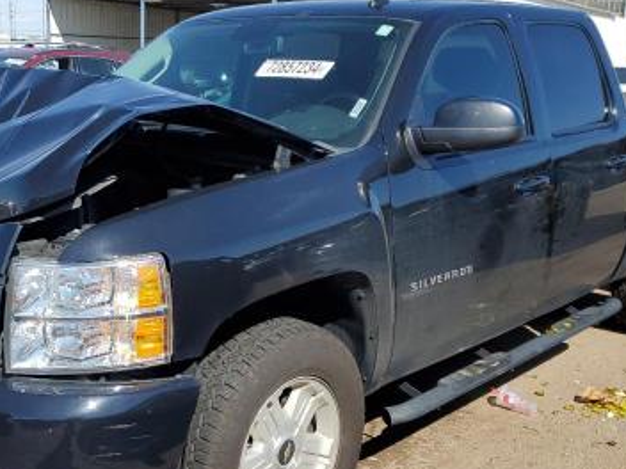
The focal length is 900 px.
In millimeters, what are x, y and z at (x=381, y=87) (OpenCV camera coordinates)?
(263, -567, 3579)

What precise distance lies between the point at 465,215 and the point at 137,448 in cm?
177

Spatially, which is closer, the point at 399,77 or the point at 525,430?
the point at 399,77

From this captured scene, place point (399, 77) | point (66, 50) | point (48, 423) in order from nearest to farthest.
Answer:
point (48, 423) < point (399, 77) < point (66, 50)

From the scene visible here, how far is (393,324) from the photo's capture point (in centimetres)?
339

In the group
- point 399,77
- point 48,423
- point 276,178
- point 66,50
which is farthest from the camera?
point 66,50

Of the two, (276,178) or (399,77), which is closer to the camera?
(276,178)

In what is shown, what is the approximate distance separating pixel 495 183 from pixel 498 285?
0.46 m

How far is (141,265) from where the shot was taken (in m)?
2.50

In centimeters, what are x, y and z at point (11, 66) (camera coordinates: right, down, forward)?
(-124, -69, 368)

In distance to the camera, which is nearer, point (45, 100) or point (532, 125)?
point (45, 100)

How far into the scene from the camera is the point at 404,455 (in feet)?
13.5

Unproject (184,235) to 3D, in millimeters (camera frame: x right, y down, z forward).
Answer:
(-378, 3, 2625)

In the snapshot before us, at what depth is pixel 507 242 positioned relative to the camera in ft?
13.1

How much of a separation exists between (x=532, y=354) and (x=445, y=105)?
149cm

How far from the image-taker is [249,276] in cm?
277

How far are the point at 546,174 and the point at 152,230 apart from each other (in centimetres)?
231

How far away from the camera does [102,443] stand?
2.43 m

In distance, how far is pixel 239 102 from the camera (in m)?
3.88

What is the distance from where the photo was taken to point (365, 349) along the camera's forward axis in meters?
3.35

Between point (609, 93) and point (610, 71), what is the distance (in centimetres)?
17

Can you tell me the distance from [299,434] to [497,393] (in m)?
2.12

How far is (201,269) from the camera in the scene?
2.63m
